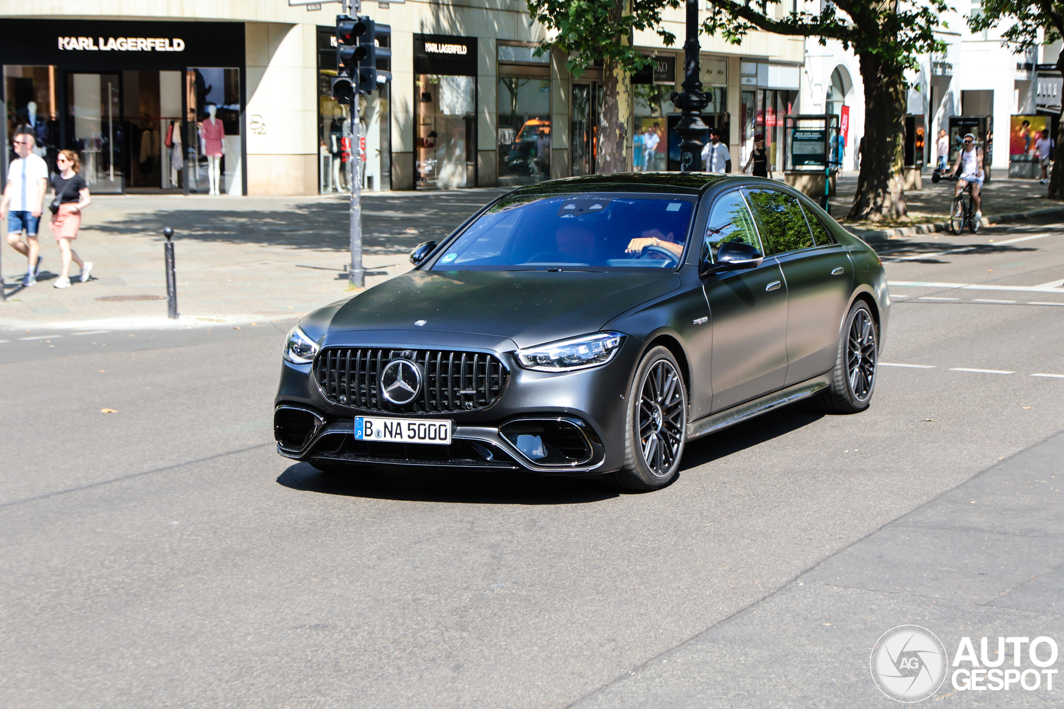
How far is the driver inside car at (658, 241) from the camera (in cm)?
708.2
